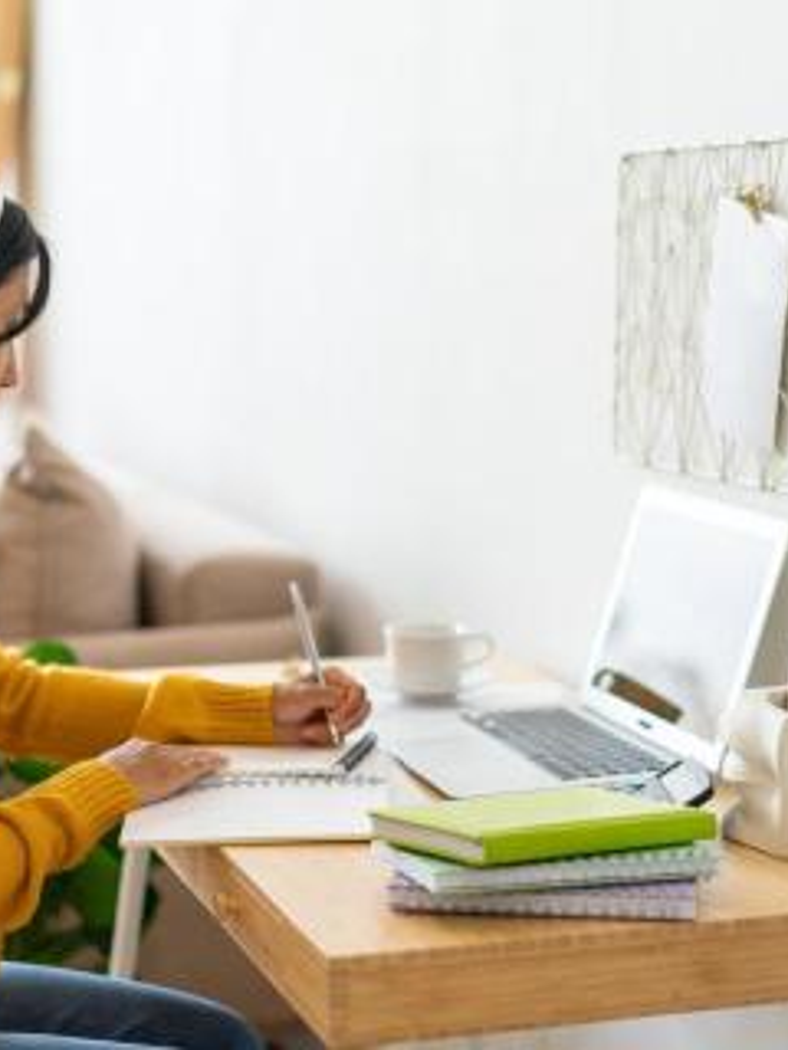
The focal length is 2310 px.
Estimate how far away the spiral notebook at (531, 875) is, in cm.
156.1
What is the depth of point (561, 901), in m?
1.55
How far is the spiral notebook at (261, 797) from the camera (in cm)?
179.9
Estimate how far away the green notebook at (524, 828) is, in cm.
157.3
